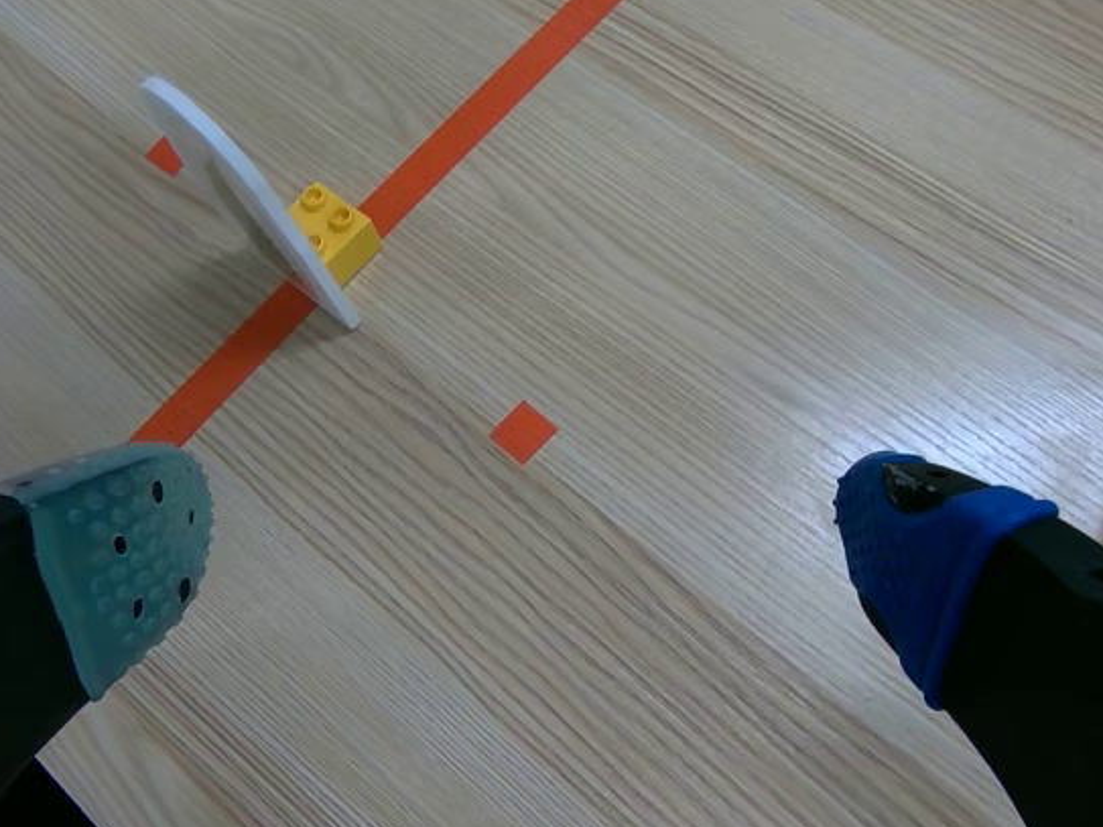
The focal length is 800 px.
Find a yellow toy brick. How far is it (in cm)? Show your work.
Pixel: (344, 234)
Edges: (300, 198), (365, 262)
Apparent size = √((365 - 300)² + (262 - 198)²) = 91 px
Real size ≈ 3.6 cm
Depth = focal length × real size / apparent size = 800 × 3.6 / 91 = 31.6 cm
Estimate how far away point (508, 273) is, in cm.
33.3
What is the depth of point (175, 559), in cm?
10.6
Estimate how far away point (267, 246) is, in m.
0.312
